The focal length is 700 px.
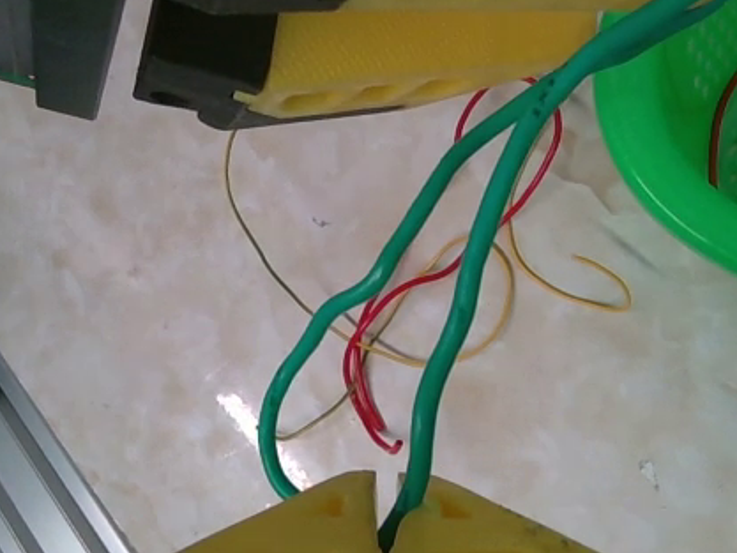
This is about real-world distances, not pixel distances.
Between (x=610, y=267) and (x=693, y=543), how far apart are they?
11.0 centimetres

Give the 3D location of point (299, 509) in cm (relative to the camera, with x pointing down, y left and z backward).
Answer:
(2.7, 0.8, -8.2)

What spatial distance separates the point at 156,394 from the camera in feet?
1.14

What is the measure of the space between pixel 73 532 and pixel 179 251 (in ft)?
0.49

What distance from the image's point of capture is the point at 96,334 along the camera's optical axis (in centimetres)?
36.7

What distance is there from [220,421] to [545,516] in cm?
15.4

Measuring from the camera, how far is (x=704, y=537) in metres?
0.26

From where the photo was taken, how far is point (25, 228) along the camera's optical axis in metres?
0.40

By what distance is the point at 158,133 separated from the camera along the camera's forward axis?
377 mm

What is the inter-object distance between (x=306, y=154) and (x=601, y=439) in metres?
0.19

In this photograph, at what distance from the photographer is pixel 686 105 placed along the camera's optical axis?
0.26 meters

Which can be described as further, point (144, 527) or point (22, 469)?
point (22, 469)

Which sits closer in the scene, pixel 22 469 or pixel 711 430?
pixel 711 430

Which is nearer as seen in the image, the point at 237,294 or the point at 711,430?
the point at 711,430

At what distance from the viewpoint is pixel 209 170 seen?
0.36 meters

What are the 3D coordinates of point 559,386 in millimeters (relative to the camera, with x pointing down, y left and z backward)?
(45, -79, -287)

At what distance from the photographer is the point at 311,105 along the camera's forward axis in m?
0.11

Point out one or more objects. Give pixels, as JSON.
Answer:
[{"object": "green cable", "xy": [483, 234]}]
